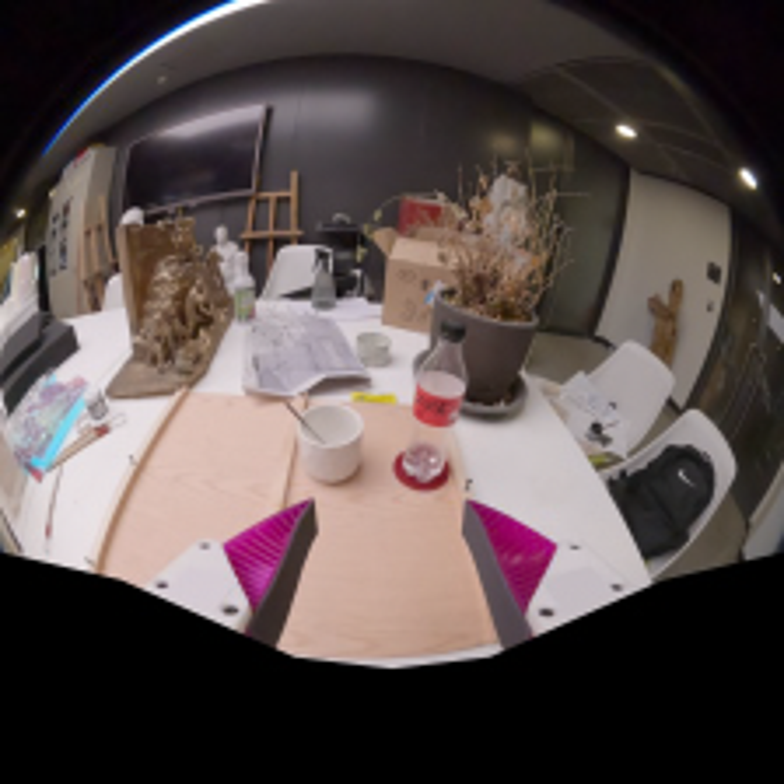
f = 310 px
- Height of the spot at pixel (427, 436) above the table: 108 mm
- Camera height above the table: 361 mm
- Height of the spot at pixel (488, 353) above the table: 137 mm
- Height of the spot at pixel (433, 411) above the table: 149 mm
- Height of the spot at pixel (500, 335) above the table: 177 mm
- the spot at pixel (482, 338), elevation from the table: 163 mm
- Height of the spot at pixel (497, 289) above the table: 243 mm
